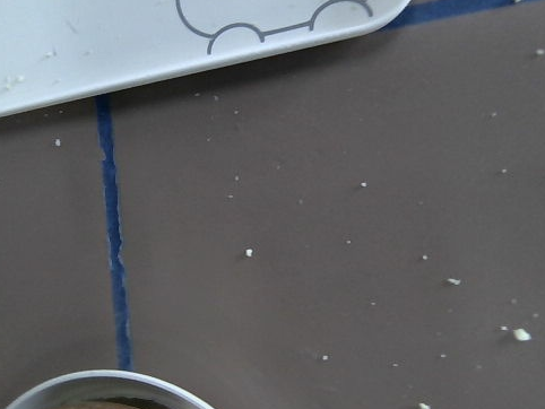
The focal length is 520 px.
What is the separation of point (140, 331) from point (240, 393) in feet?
0.22

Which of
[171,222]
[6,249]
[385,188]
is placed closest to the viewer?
[385,188]

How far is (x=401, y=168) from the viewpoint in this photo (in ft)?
0.88

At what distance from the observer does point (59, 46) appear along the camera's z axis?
0.997 feet

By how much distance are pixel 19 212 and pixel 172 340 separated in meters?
0.12

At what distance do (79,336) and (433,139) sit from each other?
22.6 centimetres

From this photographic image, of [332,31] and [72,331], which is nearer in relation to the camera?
[332,31]

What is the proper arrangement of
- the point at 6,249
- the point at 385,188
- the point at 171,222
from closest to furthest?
the point at 385,188
the point at 171,222
the point at 6,249

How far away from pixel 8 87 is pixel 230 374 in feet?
0.71

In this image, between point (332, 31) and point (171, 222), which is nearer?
point (332, 31)

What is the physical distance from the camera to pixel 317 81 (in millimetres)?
275

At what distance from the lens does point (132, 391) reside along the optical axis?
0.897 feet

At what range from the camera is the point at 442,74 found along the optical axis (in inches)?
10.33

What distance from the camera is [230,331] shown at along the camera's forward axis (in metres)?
0.28

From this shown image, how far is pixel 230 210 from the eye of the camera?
11.21 inches

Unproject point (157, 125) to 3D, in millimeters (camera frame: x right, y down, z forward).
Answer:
(-65, -45, 293)

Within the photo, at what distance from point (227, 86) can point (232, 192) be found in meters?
0.06

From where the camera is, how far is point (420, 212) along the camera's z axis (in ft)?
0.87

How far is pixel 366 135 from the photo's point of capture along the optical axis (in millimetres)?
270

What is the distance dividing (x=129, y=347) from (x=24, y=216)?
10.3cm

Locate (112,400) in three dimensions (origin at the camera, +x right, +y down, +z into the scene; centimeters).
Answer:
(-8.6, 10.6, 27.8)

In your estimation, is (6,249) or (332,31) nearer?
(332,31)

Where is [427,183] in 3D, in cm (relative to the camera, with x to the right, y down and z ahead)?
(7.7, -1.0, 26.4)
